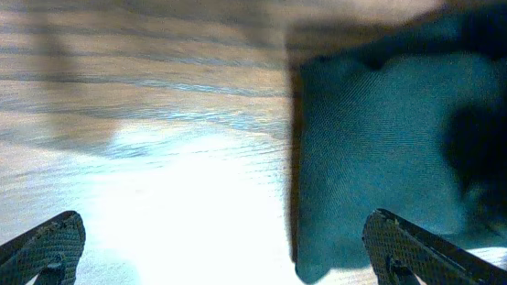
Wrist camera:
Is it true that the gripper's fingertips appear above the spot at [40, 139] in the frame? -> No.
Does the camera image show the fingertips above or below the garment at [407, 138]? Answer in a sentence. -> In the camera image, the fingertips are below the garment at [407, 138].
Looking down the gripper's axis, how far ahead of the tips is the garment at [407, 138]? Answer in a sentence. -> The along-axis distance from the fingertips to the garment at [407, 138] works out to 6.0cm.
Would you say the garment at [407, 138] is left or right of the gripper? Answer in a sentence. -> From the hand's current position, the garment at [407, 138] is to the right.
